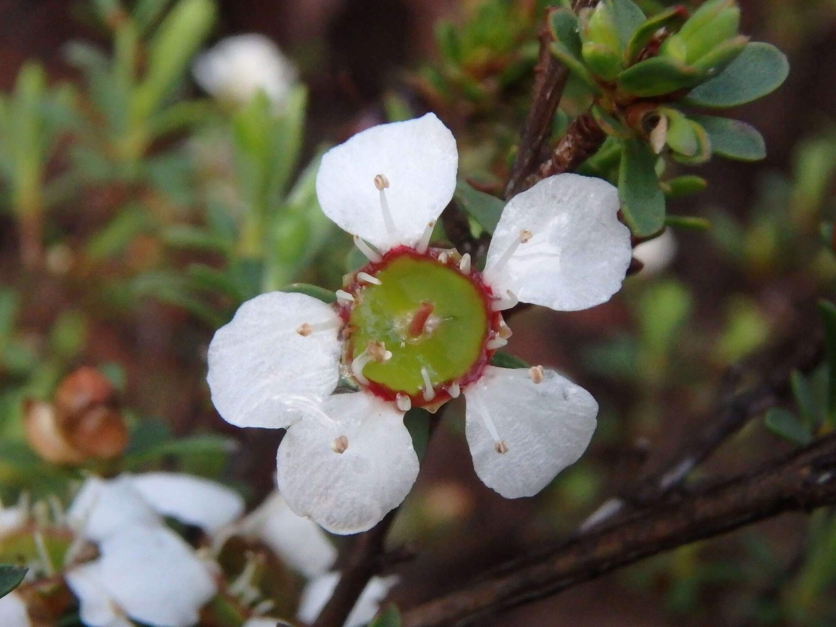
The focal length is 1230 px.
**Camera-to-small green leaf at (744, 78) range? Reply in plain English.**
About 0.039 metres from the camera.

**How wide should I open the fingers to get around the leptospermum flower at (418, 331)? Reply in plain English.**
Maybe 0.013 metres.

